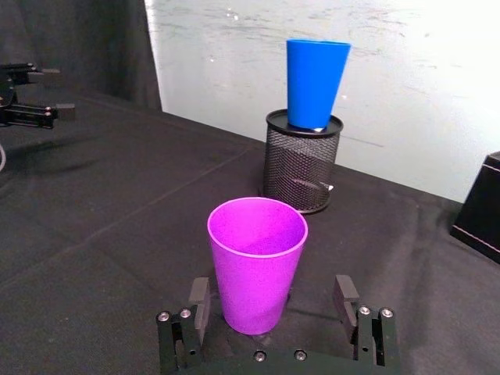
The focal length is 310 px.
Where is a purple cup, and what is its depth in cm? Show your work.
Position in the image: (258, 233)
Opposite edges: (252, 197), (275, 325)
Size in pixels = √((275 − 252)² + (325 − 197)²) = 130 px
Physical size ≈ 9.2 cm
Depth = focal length × physical size ÷ size in pixels = 310 × 9.2 ÷ 130 = 21.9 cm
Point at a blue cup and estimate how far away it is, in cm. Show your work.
Position in the image: (316, 62)
Opposite edges: (312, 128), (318, 41)
Size in pixels = √((318 − 312)² + (128 − 41)²) = 87 px
Physical size ≈ 8.3 cm
Depth = focal length × physical size ÷ size in pixels = 310 × 8.3 ÷ 87 = 29.6 cm
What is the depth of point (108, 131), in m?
0.55
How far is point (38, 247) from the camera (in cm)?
28.2
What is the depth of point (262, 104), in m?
0.85
